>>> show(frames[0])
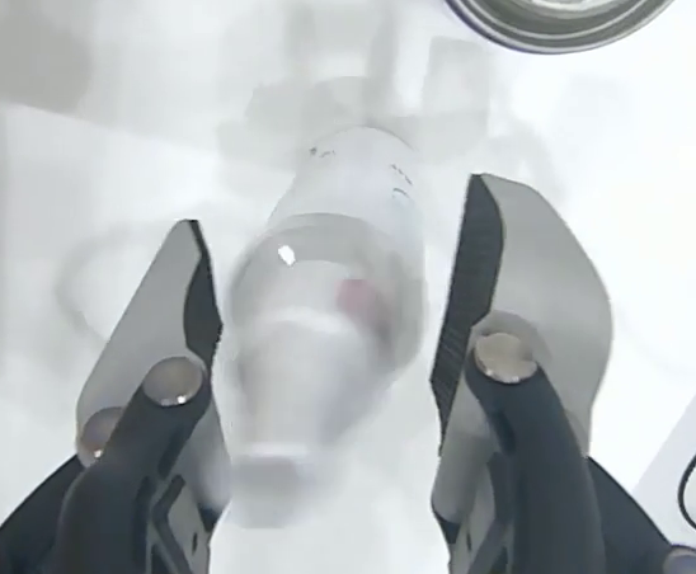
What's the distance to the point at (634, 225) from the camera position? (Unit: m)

Roughly 0.207m from the viewpoint.

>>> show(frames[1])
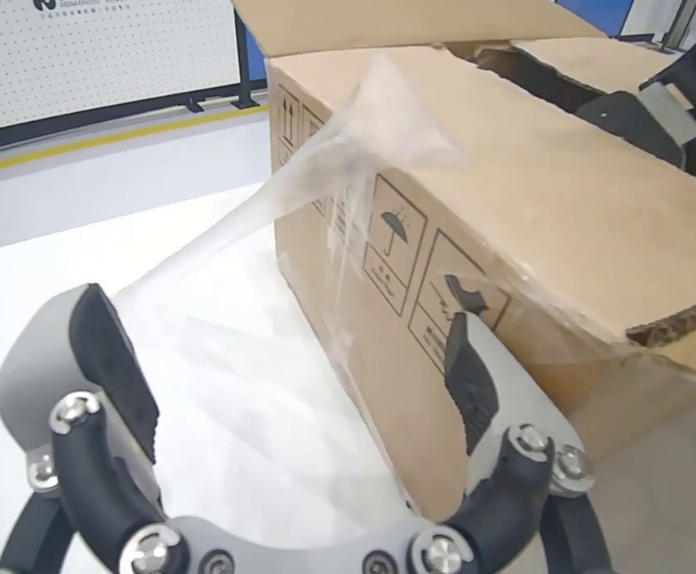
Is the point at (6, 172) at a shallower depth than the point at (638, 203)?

no

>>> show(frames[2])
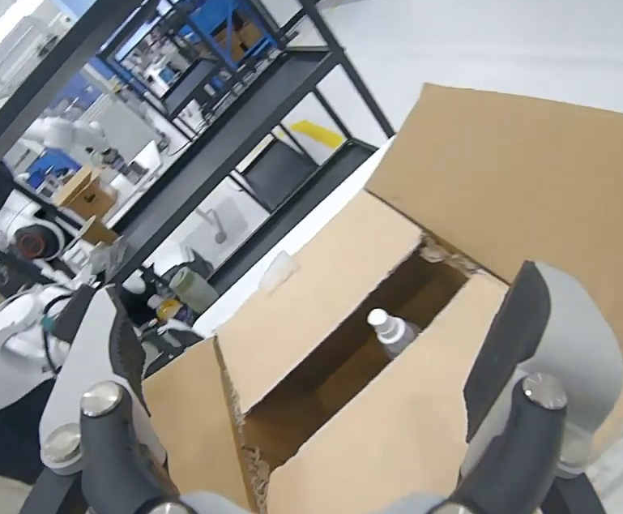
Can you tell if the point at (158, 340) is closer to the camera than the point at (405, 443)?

no

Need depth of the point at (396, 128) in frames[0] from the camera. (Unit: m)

0.202m, roughly.

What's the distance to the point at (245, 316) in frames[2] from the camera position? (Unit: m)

Close to 0.406m.

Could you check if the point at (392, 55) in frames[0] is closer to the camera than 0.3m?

yes

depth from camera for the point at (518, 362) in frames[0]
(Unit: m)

About 0.084m from the camera.

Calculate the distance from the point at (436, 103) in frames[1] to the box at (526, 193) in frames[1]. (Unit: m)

About 0.079m apart.

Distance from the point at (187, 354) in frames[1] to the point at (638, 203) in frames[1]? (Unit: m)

Around 0.253m, point to point.

